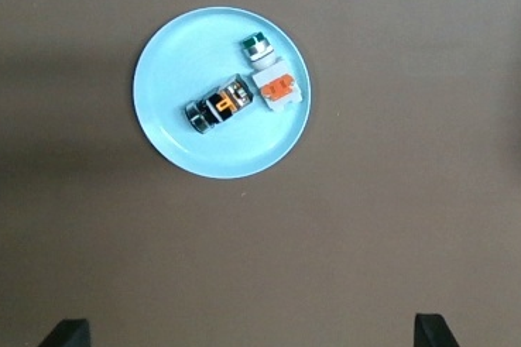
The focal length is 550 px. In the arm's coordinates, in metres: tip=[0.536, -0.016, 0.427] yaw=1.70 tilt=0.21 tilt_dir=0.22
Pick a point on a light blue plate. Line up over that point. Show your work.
Light blue plate: at (194, 52)
Where the gripper would land: (272, 64)
Error right in the image ≈ -0.082 m
Error up in the image ≈ 0.010 m
Image right, in the arm's axes = (cos(yaw), sin(yaw)) = (cos(1.70), sin(1.70)) = (-0.129, 0.992)
Image up, in the arm's axes = (-sin(yaw), cos(yaw)) = (-0.992, -0.129)
Move = error right · image right + error up · image up = -0.082 · (-0.129, 0.992) + 0.010 · (-0.992, -0.129) = (0.001, -0.083) m
Target = tip + move = (0.536, -0.016) + (0.001, -0.083) = (0.537, -0.099) m
Distance to move = √(0.001² + (-0.083)²) = 0.083 m
Lined up to begin with (within 0.02 m)? 0.083 ≥ 0.02, so no
